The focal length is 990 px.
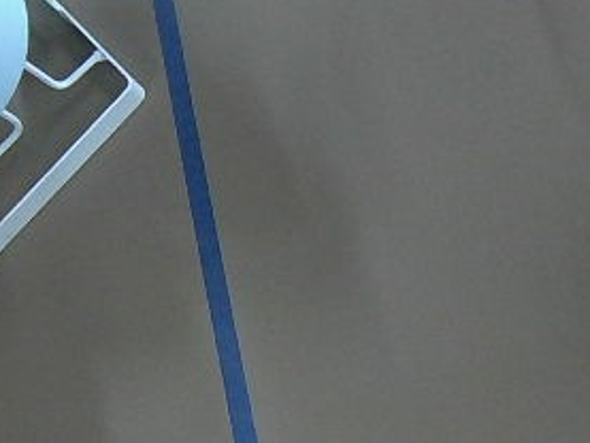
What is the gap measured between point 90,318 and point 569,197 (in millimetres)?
213

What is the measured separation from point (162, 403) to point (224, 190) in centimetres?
9.6

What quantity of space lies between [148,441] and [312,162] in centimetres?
13.8

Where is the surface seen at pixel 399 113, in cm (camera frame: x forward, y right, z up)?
(42.6, 4.5, 4.6)

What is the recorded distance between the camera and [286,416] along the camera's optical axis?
1.333 feet

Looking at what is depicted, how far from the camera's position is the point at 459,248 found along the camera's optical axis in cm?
40.3

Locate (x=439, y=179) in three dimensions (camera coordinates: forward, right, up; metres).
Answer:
(0.413, 0.060, 0.017)

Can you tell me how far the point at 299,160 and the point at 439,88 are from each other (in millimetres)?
68

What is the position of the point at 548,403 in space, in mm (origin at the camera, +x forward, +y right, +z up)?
(376, 99, -71)

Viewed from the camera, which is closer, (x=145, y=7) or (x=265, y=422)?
(x=265, y=422)

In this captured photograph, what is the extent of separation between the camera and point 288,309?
41.8cm

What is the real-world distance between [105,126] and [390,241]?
0.141 meters

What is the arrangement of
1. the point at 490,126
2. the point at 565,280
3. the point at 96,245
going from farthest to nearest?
the point at 96,245
the point at 490,126
the point at 565,280

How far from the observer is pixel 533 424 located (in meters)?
0.376

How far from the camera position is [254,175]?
43.8 cm

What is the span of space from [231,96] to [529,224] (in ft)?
0.476

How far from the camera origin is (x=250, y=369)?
0.416 metres

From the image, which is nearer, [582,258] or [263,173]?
[582,258]

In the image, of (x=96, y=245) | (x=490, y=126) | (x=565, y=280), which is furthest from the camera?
(x=96, y=245)

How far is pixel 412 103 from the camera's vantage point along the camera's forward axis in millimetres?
425

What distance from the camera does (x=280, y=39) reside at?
451 mm

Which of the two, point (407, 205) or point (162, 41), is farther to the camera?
point (162, 41)

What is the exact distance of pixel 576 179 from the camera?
15.57 inches
